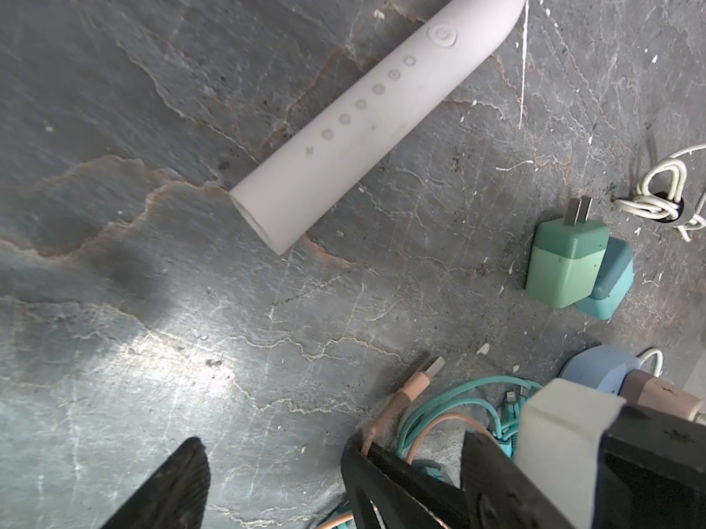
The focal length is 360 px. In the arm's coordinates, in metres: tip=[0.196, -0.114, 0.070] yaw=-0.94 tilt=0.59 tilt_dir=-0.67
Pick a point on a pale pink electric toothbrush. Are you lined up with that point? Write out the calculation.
Pale pink electric toothbrush: pixel (379, 112)
Going straight down, the gripper lands at: (253, 350)
Gap right in the picture: about 0.039 m
Gap up in the picture: about 0.083 m
Picture right, in the arm's axes = (cos(yaw), sin(yaw)) = (cos(-0.94), sin(-0.94)) = (0.590, -0.808)
Picture up, in the arm's axes = (-sin(yaw), cos(yaw)) = (0.808, 0.590)
Move = gap right * picture right + gap up * picture up = 0.039 * (0.590, -0.808) + 0.083 * (0.808, 0.590) = (0.090, 0.017) m
New position = tip + move = (0.196, -0.114) + (0.090, 0.017) = (0.286, -0.097) m
Length of the move = sqrt(0.090^2 + 0.017^2) = 0.092 m
Lined up (within 0.02 m)? 0.092 >= 0.02, so no
